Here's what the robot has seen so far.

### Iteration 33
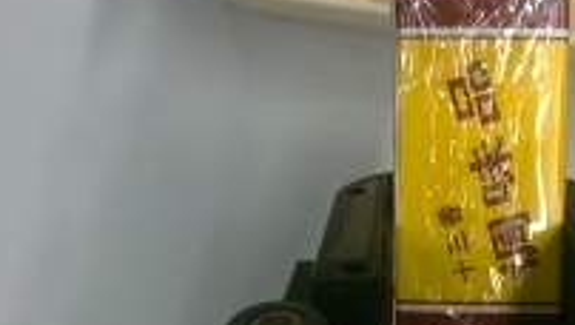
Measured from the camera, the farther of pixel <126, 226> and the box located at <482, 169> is pixel <126, 226>.
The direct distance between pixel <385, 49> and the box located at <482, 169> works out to 8.0 inches.

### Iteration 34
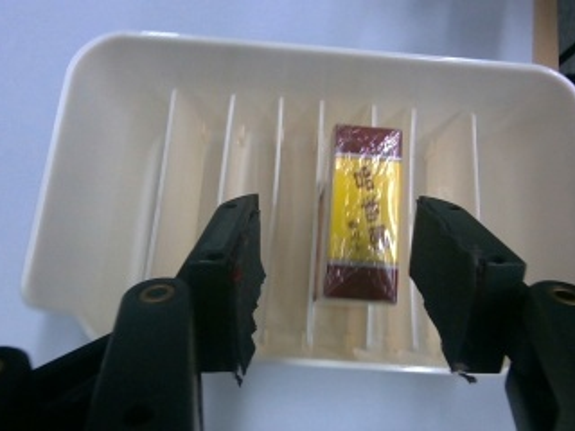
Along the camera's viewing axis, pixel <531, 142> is 7.8 inches out.
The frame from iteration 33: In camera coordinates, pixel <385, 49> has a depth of 11.1 inches.
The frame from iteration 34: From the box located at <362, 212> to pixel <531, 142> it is 5.2 inches.
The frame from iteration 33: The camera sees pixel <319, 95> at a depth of 11.3 inches.
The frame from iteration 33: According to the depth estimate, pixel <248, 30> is 11.6 inches from the camera.
